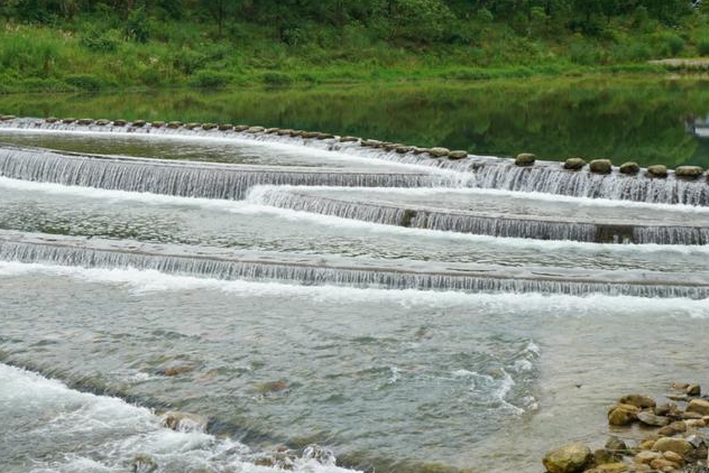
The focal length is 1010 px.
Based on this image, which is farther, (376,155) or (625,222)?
(376,155)

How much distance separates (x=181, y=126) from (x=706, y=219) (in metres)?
17.0

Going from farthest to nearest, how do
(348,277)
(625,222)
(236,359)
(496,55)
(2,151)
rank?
(496,55) → (2,151) → (625,222) → (348,277) → (236,359)

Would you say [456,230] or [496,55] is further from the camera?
[496,55]

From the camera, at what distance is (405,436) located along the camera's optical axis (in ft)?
31.0

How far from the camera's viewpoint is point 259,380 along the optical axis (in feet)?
35.1

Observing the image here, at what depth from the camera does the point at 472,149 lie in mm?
28581

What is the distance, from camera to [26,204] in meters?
20.6

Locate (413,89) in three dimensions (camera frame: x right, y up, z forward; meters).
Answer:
(2.99, 7.59, 51.95)

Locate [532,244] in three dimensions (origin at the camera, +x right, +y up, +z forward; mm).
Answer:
(2987, -126, 17537)

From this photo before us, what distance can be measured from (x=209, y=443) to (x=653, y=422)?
404cm

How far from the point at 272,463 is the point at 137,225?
1049 centimetres

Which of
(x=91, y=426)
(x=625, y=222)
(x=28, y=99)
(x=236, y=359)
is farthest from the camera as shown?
(x=28, y=99)

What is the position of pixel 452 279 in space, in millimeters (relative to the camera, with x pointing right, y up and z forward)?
(1358, -595, 14434)

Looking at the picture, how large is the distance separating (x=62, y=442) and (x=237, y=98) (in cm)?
3701

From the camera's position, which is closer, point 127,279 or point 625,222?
point 127,279

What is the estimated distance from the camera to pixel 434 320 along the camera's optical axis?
13.1 m

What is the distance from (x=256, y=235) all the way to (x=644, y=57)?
185 feet

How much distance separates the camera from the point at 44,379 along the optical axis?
1083 cm

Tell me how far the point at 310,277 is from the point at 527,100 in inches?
1260

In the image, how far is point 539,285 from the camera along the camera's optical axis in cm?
1427

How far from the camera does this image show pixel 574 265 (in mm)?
16003

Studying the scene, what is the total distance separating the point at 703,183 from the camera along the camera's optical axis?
21.0 meters
